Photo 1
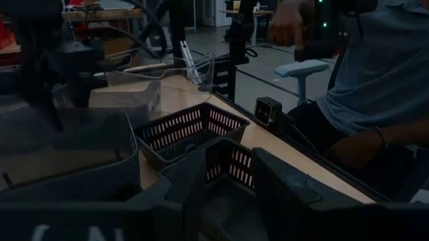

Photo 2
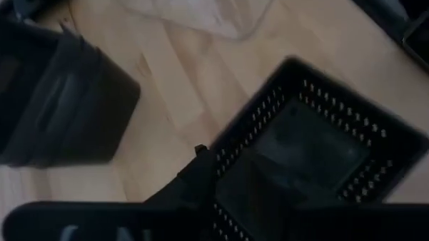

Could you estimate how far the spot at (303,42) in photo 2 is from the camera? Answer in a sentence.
I'd say 260 mm.
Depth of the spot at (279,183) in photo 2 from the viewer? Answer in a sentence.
It's about 71 mm away.
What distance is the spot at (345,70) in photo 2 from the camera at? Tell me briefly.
239 mm from the camera.
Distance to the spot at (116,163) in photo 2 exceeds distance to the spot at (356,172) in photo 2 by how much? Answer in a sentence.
It's 91 mm farther away.
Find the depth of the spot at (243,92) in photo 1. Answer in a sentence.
I'd estimate 2875 mm.
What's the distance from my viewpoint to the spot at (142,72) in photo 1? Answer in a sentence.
The depth is 791 mm.
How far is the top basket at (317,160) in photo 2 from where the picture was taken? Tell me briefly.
Close to 224 mm.
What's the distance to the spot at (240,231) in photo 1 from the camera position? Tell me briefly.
Roughly 257 mm from the viewpoint.
